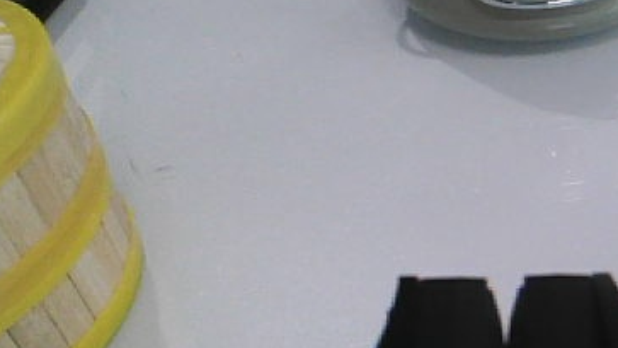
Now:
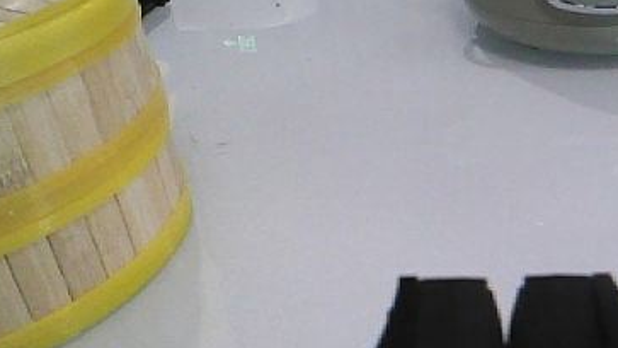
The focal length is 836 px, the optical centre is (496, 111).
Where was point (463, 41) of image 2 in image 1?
[395, 25]
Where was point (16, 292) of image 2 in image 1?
out of view
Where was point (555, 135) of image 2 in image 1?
[493, 140]
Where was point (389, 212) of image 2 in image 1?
[337, 243]
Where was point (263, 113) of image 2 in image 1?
[200, 126]
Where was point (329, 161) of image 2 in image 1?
[273, 183]
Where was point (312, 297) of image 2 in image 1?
out of view
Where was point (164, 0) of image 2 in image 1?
out of view
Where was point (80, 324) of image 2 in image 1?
out of view
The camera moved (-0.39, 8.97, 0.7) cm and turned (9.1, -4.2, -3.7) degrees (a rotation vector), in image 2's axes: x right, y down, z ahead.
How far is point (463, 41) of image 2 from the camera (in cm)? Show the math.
In image 1: (395, 25)
Lens distortion: small
Without the rotation = (395, 25) rotated by (-9.1, 4.2, 3.7) degrees = (459, 154)
Disparity in y = 154 - 41 = 113 px
Pixels from centre = 154 - 111 = 43 px
Depth = (focal length * move down - pixels from centre * move ahead) / disparity = (836 * 8.97 - 43 * 0.7) / 113 = (7498.92 - 30.1) / 113 = 7468.82 / 113 = 66.1 cm
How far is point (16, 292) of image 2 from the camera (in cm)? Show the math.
In image 1: out of view, so can't triangulate
Depth by eye: about 36.3 cm
